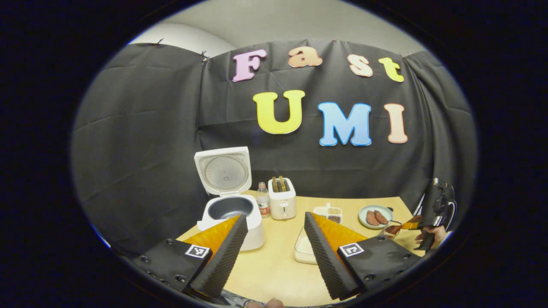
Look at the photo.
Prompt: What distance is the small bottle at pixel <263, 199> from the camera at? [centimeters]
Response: 66.2 centimeters

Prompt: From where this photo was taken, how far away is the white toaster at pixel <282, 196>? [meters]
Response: 0.631 meters

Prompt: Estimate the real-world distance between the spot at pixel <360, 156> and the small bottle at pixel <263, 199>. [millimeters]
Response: 699 millimeters

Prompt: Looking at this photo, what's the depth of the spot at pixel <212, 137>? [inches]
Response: 40.9 inches

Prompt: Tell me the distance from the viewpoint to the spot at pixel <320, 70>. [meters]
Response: 0.729 meters

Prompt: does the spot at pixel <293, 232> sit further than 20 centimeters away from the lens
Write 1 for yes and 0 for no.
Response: 1

